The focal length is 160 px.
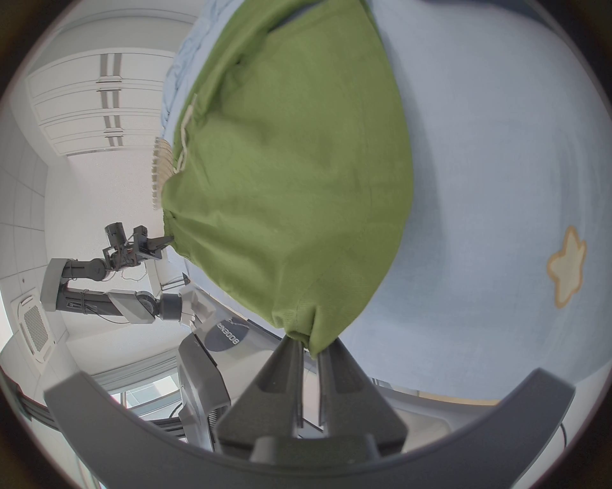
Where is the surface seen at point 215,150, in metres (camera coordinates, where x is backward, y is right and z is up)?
(-0.163, -0.105, 0.111)

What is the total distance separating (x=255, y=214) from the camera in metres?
0.15

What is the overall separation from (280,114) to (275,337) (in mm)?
246

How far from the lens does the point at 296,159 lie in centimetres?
10.3

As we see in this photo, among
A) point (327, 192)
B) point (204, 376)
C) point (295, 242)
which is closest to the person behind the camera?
point (327, 192)

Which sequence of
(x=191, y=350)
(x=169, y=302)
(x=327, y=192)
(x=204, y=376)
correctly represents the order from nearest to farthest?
1. (x=327, y=192)
2. (x=204, y=376)
3. (x=191, y=350)
4. (x=169, y=302)

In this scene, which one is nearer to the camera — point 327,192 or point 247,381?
point 327,192

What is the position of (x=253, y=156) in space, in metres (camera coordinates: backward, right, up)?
(-0.127, -0.043, 0.075)

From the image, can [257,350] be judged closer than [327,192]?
No

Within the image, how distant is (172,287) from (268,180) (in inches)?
148.22

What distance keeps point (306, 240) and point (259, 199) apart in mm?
64

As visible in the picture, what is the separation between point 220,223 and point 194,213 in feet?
0.25

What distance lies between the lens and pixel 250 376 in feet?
0.51

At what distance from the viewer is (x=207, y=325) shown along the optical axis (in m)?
0.24

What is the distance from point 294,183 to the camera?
0.374ft

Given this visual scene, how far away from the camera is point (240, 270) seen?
17.3 cm

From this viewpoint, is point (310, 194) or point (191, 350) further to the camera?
point (191, 350)

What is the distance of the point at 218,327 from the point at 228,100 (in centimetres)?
32.4

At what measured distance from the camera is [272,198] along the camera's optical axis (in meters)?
0.13

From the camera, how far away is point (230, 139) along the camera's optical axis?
0.14 meters

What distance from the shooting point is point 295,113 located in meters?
0.10

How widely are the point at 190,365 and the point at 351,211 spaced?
0.27 m

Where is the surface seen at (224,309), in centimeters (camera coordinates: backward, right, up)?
(-28.1, -15.2, -12.2)
